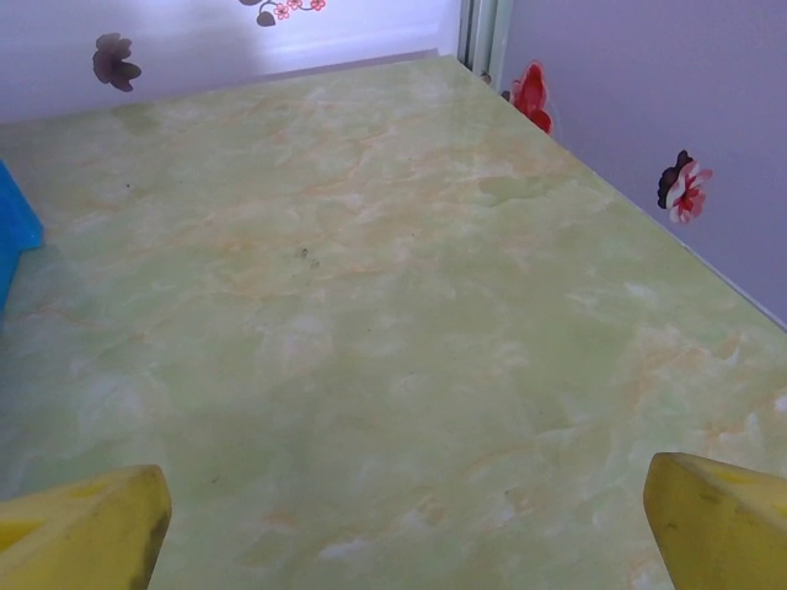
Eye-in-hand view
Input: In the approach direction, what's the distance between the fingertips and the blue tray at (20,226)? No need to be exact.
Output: 17cm
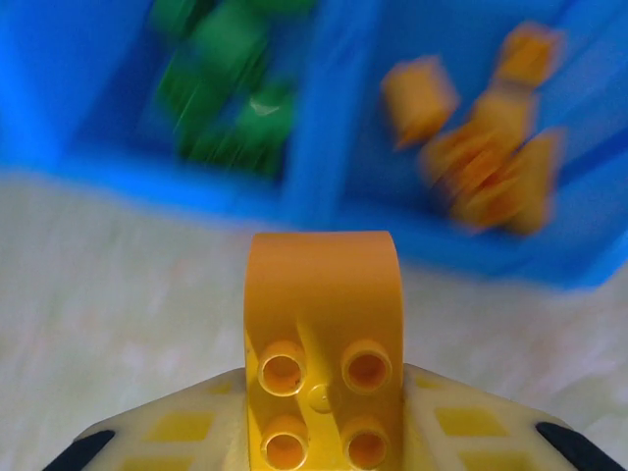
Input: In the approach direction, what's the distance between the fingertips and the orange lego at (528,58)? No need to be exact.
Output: 22cm
